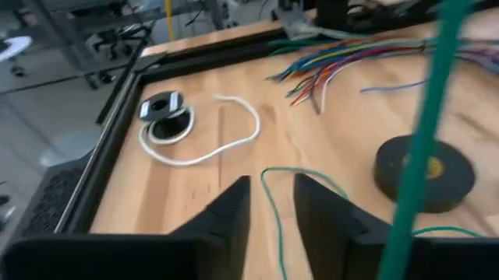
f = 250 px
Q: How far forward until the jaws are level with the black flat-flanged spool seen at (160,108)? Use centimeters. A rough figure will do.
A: 25 centimeters
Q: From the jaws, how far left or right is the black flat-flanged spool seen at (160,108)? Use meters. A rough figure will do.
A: 0.14 meters to the left
